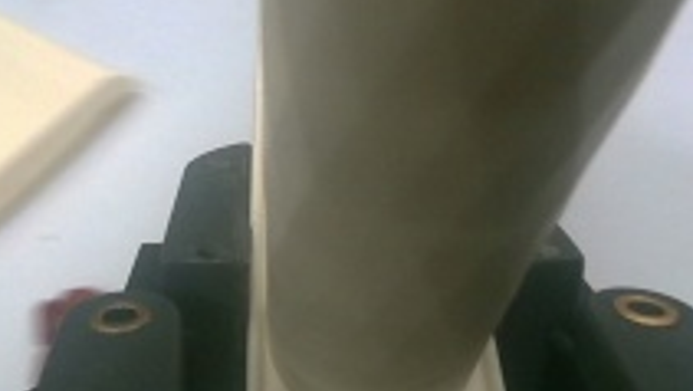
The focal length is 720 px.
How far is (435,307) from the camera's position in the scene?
64mm

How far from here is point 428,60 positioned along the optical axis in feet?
0.151

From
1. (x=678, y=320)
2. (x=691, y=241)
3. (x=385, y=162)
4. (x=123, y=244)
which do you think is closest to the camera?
(x=385, y=162)

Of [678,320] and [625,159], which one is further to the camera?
[625,159]

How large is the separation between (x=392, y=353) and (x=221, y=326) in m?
0.022

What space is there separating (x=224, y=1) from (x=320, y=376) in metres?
0.250

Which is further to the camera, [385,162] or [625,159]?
[625,159]

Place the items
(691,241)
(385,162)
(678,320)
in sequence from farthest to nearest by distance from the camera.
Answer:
1. (691,241)
2. (678,320)
3. (385,162)

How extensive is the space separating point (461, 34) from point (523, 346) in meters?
0.051

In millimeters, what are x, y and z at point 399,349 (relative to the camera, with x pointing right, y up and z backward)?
(5, -15, -68)

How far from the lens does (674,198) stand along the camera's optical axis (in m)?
0.202

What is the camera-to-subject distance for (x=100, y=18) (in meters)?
0.309

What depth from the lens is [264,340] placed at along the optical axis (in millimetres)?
82

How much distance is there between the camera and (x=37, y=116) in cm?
27.6

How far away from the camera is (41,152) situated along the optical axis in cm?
24.6

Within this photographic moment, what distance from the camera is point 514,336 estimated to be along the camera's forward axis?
0.280 feet

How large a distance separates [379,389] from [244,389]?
1.7 cm

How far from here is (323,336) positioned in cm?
7.0

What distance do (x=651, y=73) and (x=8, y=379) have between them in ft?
0.714

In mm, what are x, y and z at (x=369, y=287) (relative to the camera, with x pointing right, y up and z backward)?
(2, -8, -63)

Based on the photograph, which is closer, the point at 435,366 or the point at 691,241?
the point at 435,366

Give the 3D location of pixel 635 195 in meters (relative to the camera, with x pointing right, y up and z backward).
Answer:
(0.080, 0.000, -0.205)
